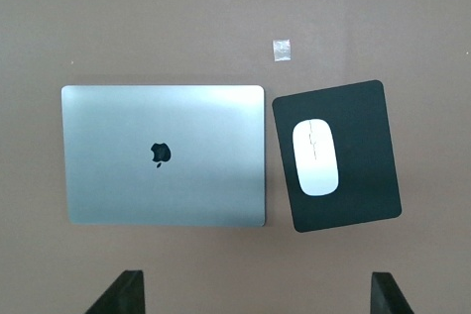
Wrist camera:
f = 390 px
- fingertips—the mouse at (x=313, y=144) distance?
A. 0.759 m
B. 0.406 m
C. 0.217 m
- B
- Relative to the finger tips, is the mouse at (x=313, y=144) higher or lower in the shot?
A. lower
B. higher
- B
